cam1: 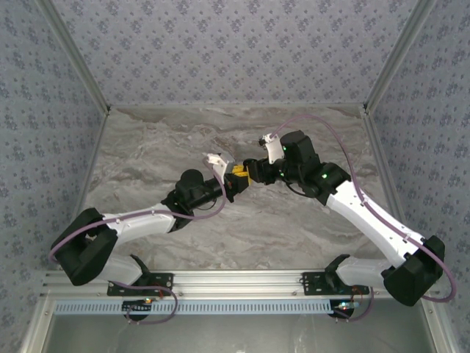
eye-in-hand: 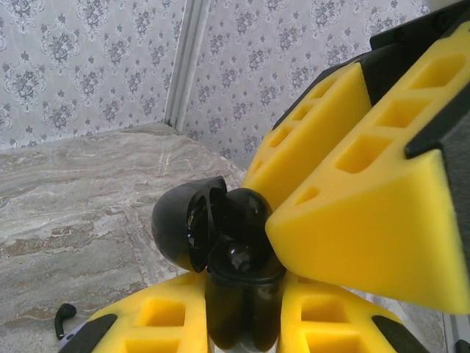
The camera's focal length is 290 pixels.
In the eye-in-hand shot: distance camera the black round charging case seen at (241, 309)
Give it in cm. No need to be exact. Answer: 7
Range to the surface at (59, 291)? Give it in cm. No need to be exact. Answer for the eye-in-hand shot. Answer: 30
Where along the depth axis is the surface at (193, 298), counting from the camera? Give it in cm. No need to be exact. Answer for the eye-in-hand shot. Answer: 7
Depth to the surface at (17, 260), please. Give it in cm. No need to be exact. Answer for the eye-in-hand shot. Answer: 32
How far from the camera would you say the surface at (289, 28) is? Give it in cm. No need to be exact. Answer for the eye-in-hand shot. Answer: 62
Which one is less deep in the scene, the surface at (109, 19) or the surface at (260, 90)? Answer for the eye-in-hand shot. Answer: surface at (109, 19)
